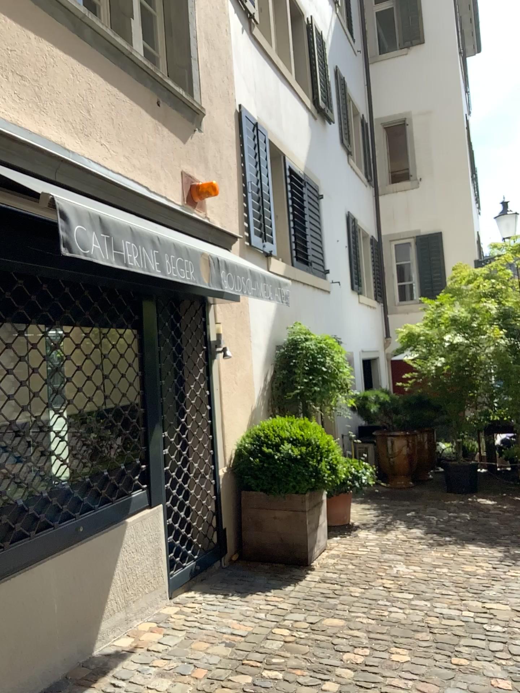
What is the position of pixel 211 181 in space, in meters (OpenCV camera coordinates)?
(-0.40, -1.32, 4.67)

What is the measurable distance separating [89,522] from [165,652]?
0.79 m

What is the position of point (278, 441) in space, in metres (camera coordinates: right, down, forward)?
(0.15, 0.80, 4.80)

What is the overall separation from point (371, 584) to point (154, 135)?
3500 millimetres

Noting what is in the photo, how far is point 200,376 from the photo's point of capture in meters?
4.62

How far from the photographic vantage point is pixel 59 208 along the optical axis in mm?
2082

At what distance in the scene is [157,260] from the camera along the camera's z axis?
2.65 metres

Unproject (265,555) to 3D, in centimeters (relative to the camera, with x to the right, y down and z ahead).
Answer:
(4, 173, 473)

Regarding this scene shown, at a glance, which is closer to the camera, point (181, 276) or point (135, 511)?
point (181, 276)

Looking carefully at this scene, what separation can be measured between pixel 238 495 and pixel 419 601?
1649 millimetres

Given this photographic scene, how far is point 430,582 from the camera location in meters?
4.04

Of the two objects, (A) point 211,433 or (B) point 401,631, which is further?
(A) point 211,433

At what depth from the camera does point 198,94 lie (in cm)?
472

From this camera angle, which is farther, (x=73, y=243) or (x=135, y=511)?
(x=135, y=511)

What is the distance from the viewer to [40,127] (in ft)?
9.63

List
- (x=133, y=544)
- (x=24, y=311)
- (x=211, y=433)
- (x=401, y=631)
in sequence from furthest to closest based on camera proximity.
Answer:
(x=211, y=433) → (x=133, y=544) → (x=401, y=631) → (x=24, y=311)

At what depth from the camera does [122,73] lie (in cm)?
367

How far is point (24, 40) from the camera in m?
2.86

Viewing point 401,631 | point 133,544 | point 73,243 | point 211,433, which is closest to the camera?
point 73,243

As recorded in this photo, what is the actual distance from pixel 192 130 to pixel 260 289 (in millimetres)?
1612

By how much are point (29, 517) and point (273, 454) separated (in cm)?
221

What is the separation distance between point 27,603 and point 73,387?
3.64ft

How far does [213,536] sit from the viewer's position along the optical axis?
468 centimetres
